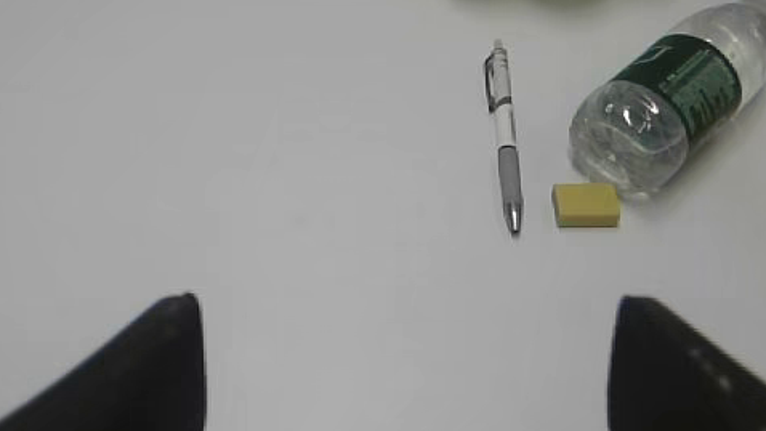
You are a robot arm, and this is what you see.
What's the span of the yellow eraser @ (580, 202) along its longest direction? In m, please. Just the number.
0.033

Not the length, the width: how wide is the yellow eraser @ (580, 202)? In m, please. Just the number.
0.024

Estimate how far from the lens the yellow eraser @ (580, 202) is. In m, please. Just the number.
0.413

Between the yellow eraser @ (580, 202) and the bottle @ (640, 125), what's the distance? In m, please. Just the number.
0.050

